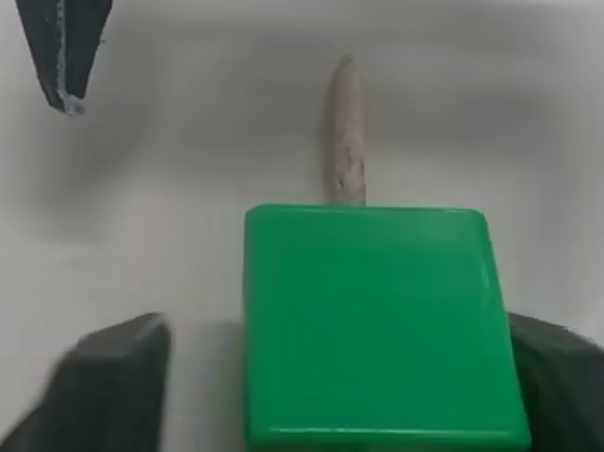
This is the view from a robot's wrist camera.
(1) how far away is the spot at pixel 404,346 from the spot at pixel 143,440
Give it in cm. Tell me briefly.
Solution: Looks like 3.0 centimetres.
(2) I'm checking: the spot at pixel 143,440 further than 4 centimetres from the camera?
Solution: yes
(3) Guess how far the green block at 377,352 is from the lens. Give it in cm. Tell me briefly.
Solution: Somewhere near 7.6 centimetres.
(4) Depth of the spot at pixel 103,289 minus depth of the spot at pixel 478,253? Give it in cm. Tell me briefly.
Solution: Roughly 2.2 centimetres farther from the camera.
